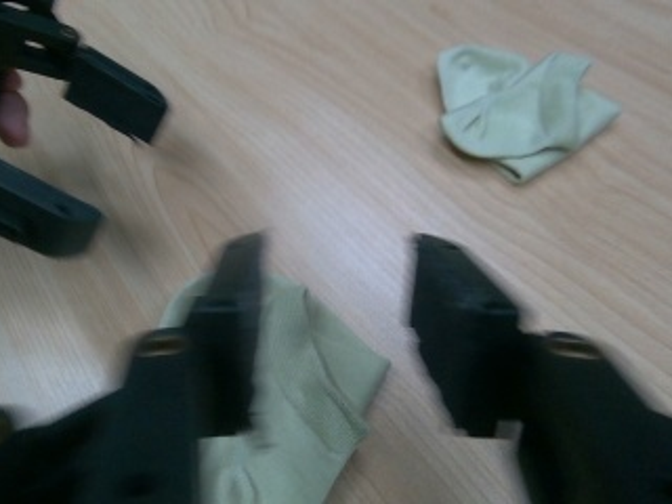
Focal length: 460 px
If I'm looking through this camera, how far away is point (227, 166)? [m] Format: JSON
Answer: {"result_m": 0.242}
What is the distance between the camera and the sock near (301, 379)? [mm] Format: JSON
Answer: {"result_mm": 186}
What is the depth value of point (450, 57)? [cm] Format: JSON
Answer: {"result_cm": 27.4}
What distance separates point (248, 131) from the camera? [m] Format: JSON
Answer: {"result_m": 0.256}
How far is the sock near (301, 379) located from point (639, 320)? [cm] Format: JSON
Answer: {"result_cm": 14.9}
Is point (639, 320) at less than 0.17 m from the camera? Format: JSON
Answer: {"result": false}
